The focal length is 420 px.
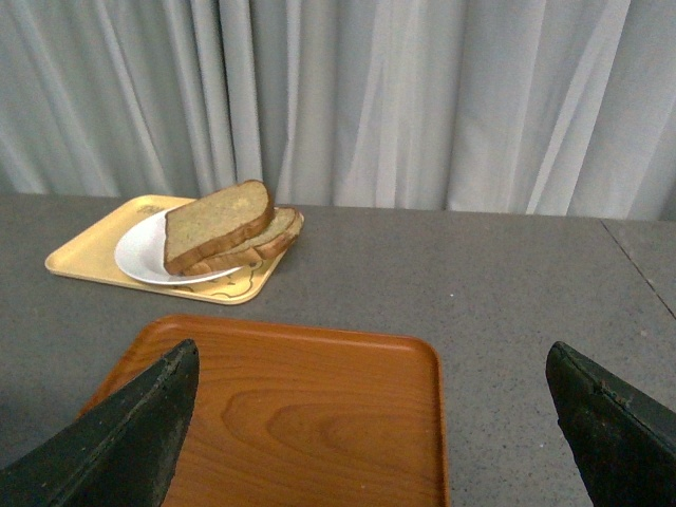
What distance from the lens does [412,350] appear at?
42.8cm

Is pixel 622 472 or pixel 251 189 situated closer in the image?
pixel 622 472

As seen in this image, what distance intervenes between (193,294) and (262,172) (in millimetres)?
270

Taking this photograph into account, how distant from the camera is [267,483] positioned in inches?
12.58

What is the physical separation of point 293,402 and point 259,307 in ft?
0.476

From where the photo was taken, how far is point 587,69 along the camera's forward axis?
51.3cm

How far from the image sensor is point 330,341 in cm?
44.3

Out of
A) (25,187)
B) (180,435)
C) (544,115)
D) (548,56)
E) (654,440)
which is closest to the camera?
(654,440)

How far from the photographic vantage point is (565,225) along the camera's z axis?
2.103 feet

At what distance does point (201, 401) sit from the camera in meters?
0.384

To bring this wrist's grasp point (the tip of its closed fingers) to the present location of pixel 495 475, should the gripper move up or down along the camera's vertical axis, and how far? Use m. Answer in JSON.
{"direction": "down", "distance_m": 0.146}

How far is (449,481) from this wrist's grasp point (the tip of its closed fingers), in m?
0.274

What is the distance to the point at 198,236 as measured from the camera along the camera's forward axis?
1.631ft

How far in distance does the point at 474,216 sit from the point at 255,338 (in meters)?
0.408

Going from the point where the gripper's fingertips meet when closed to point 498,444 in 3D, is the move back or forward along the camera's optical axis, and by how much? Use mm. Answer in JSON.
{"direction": "forward", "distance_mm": 245}

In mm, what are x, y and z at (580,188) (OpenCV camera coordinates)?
(365, -106, 630)

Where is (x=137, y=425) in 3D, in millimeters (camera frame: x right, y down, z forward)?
(-35, 29, 73)

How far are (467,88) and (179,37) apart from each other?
1.331 feet

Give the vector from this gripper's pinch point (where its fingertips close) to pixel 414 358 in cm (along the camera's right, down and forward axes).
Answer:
(6.8, 7.8, 32.1)

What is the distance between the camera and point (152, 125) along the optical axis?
68.2cm

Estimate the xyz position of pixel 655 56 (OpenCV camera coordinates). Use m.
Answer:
(0.384, -0.245, 0.505)

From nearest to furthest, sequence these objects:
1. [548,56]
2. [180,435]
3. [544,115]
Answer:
[180,435] → [548,56] → [544,115]

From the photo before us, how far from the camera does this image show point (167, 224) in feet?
1.752

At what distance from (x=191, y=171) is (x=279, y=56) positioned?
25.6 cm

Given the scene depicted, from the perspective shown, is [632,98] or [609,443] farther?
[632,98]

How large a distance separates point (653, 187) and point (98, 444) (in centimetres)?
75.4
